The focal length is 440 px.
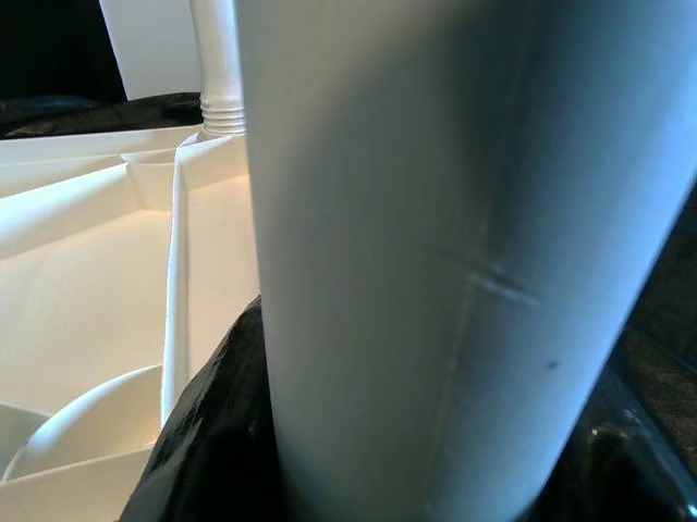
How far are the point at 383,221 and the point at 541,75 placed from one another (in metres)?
0.02

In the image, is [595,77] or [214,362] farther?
[214,362]

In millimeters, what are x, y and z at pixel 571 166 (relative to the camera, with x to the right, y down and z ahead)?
(22, -9, 43)

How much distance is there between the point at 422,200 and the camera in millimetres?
46

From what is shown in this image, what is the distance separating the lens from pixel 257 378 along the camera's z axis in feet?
0.20

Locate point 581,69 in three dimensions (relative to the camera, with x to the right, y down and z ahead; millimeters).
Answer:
(21, -17, 39)

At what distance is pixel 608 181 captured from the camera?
0.145 feet

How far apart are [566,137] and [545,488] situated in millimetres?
46

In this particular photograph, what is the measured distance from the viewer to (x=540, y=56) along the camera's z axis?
0.04 meters

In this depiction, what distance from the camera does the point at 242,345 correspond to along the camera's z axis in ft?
0.22

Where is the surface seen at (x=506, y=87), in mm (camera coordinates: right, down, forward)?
(14, -16, 40)

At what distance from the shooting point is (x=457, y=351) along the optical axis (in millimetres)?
53

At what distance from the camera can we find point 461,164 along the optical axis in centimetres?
4.4

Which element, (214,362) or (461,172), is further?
(214,362)

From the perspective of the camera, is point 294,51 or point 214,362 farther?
point 214,362

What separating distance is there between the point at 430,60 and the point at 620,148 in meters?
0.02

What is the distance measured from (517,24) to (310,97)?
0.02 metres

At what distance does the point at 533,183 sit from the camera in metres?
0.04

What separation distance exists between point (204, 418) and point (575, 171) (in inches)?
2.13

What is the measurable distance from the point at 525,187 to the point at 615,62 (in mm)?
13

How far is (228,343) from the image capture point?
0.07 meters
